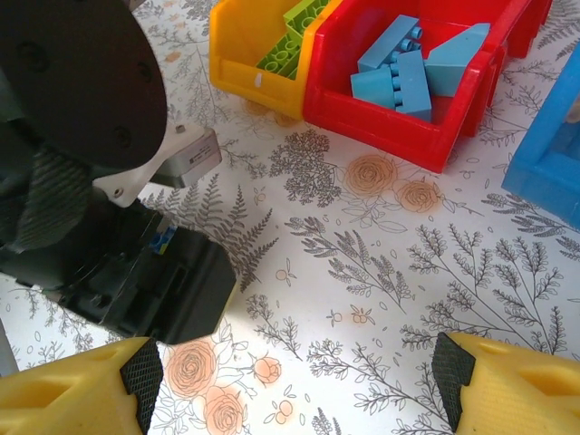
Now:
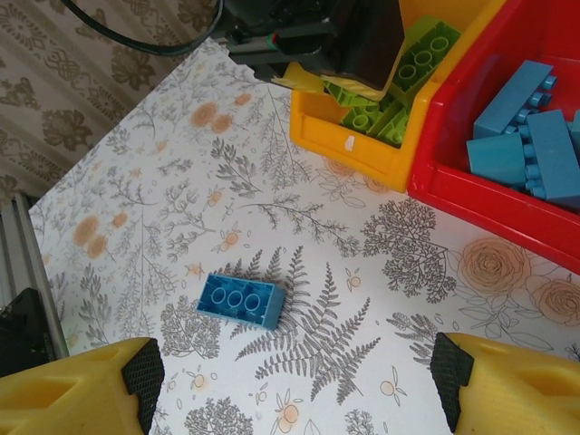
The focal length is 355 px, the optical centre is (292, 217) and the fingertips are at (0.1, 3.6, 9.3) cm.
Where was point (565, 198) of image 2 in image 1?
[418, 111]
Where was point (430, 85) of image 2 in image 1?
[315, 22]
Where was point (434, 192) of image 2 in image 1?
[323, 114]
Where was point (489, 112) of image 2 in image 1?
[369, 53]
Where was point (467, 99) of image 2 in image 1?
[350, 40]
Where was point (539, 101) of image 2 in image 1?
[408, 46]
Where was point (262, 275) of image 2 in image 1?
[181, 200]
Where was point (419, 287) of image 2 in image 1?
[312, 196]
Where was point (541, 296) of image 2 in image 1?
[402, 194]
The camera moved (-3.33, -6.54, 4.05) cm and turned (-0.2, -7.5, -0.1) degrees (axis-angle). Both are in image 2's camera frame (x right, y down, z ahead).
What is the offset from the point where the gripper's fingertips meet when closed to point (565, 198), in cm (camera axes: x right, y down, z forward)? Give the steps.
In image 1: (418, 111)
Lens distortion: small
Corrected for the turn = (418, 111) rotated by (0.2, 7.5, 0.1) degrees = (474, 104)
Shift in y = 104 − 198 = -94 px
Pixels from centre = 104 − 217 = -113 px
Depth = (focal length × move down − pixels from centre × move ahead) / shift = (355 × (-6.54) − (-113) × 4.05) / (-94) = (-2321.7 − (-457.65)) / (-94) = -1864.05 / (-94) = 19.8 cm
Right of the camera ≈ 15.5 cm
Down from the camera ≈ -1.1 cm
From the fingertips = (right, down, depth) − fingertips = (15.5, -1.1, 19.8) − (0.1, 3.6, 9.3) = (15.4, -4.7, 10.5) cm
Would closing now pinch that exact spot? no
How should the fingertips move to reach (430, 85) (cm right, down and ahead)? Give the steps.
In image 1: (315, 22)
Lens distortion: small
Corrected for the turn = (315, 22) rotated by (0.2, 7.5, 0.1) degrees = (363, 17)
Shift in y = 17 − 85 = -68 px
Pixels from centre = 17 − 217 = -200 px
Depth = (focal length × move down − pixels from centre × move ahead) / shift = (355 × (-6.54) − (-200) × 4.05) / (-68) = (-2321.7 − (-810)) / (-68) = -1511.7 / (-68) = 22.2 cm
Right of the camera = (x − centre x) × depth / focal length = (430 − 292) × 22.2 / 355 = 8.6 cm
Down from the camera = (y − centre y) × depth / focal length = (85 − 217) × 22.2 / 355 = -8.3 cm
From the fingertips = (right, down, depth) − fingertips = (8.6, -8.3, 22.2) − (0.1, 3.6, 9.3) = (8.5, -11.9, 12.9) cm
Would closing now pinch that exact spot? no
